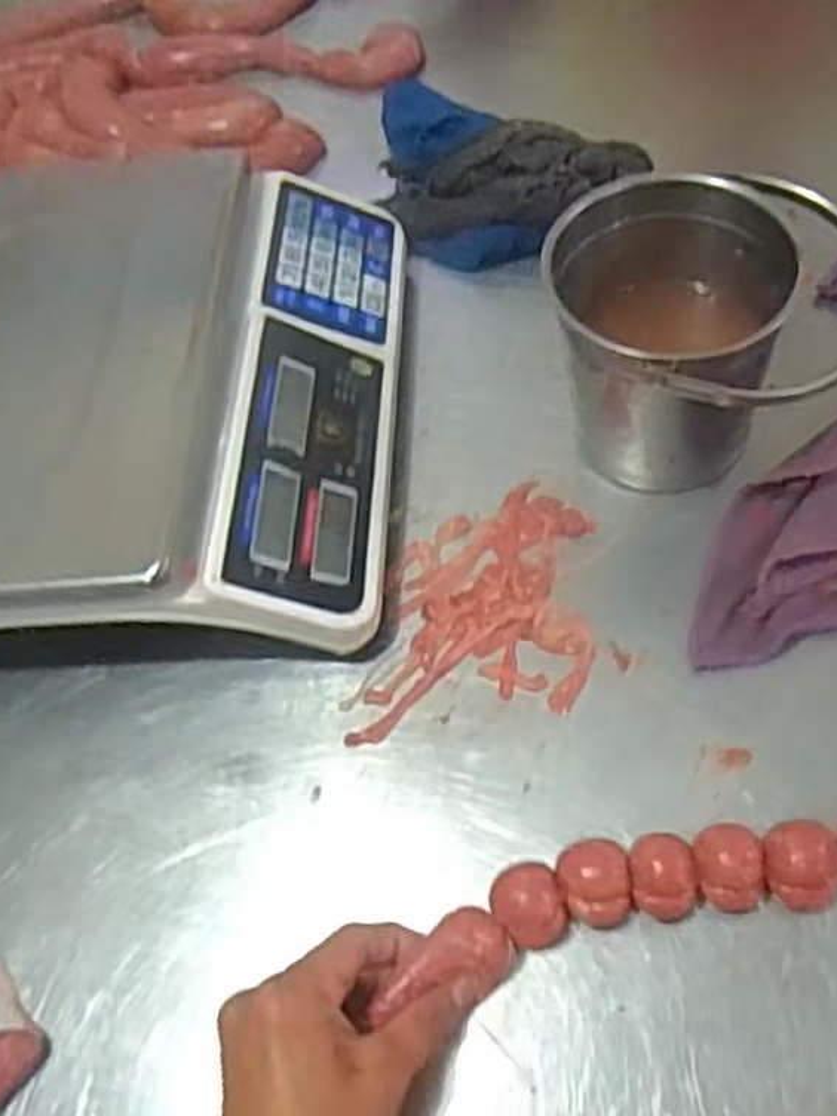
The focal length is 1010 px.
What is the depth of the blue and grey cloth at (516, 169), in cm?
72.7
